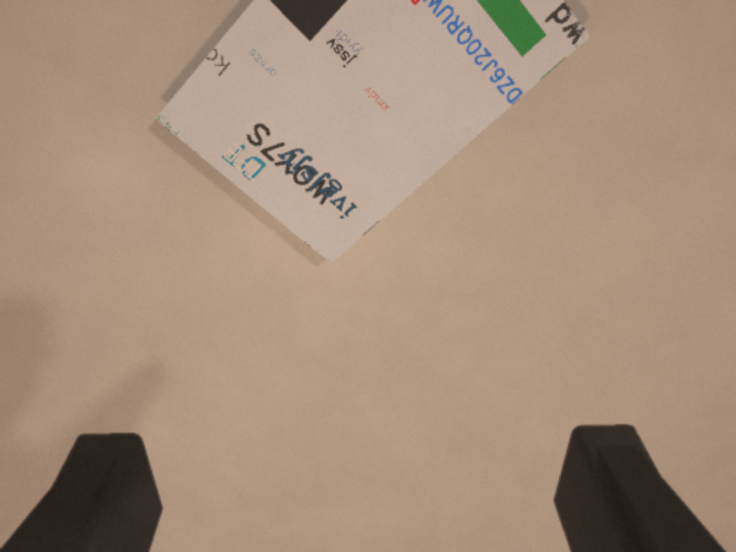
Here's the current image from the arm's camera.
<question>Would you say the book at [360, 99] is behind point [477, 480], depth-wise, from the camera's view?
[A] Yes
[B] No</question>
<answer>B</answer>
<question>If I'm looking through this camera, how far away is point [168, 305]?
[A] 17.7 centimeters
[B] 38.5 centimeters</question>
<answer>B</answer>
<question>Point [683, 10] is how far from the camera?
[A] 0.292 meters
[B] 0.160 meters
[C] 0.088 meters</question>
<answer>A</answer>
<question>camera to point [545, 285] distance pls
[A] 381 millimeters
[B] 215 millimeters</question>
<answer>A</answer>
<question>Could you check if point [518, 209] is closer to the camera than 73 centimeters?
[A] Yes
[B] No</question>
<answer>A</answer>
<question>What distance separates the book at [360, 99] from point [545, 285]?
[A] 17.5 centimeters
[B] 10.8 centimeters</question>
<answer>A</answer>
